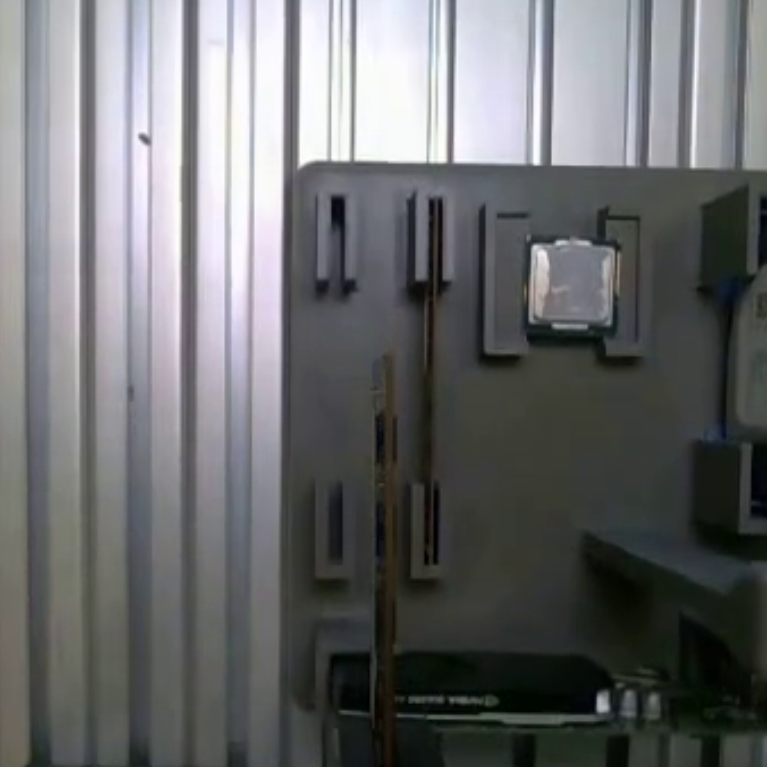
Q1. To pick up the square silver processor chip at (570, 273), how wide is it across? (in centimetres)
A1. 3 cm

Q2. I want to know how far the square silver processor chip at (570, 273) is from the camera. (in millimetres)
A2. 336 mm

